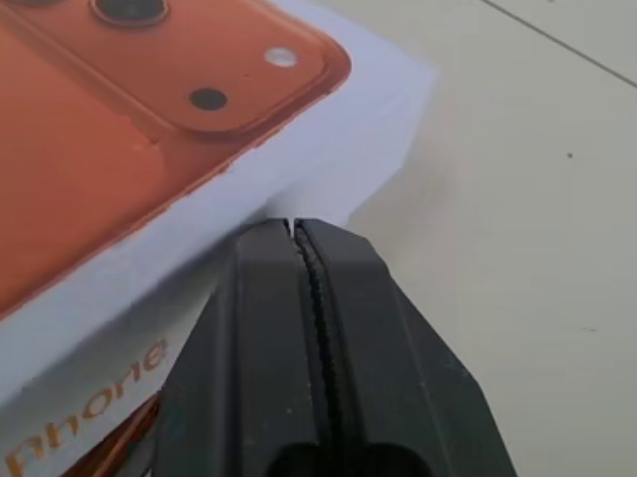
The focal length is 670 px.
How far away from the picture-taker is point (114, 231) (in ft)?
0.298

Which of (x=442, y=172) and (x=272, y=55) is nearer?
(x=272, y=55)

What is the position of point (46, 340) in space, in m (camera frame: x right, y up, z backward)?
(-0.033, -0.013, -0.080)

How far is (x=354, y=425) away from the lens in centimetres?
6.2

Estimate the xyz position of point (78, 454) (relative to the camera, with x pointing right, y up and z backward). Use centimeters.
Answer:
(-3.4, -3.1, -9.4)

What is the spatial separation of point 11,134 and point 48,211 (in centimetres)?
1.8

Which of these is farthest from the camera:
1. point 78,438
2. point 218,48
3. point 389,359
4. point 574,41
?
point 574,41

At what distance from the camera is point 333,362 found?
0.068m

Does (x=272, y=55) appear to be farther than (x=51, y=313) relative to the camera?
Yes

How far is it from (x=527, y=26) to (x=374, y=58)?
0.124m

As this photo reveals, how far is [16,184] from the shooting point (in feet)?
0.303

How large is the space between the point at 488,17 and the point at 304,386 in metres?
0.197

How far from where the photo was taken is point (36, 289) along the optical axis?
8.3cm

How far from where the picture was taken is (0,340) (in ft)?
0.255

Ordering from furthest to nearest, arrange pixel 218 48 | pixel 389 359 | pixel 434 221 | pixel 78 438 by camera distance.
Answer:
1. pixel 434 221
2. pixel 218 48
3. pixel 78 438
4. pixel 389 359

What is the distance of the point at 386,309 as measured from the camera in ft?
0.242

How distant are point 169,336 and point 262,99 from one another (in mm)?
45

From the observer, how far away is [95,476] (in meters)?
0.102

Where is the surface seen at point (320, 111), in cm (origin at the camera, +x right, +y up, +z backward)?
(0.0, 2.2, -11.7)

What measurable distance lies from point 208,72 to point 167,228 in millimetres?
38

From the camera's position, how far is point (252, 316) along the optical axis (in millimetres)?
71
